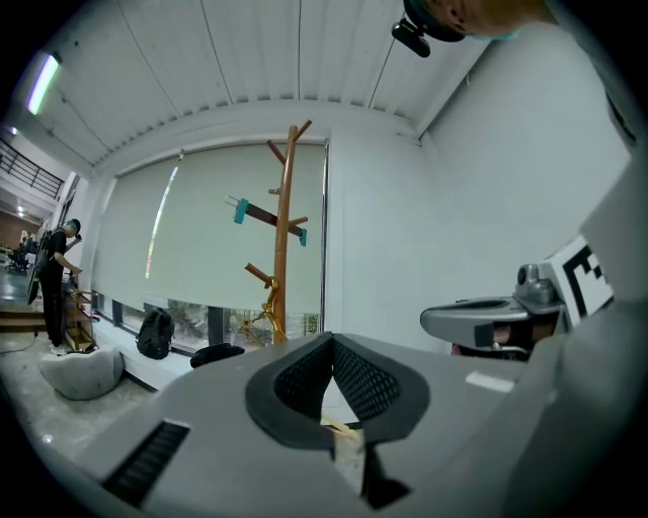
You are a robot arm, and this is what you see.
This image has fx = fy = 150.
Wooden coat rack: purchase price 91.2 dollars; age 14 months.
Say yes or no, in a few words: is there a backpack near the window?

Yes, a black one

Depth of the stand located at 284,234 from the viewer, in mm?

402 millimeters

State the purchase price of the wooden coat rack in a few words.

91.2 dollars

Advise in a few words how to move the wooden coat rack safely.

Grip the pole, keep it upright

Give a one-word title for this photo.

Workspace

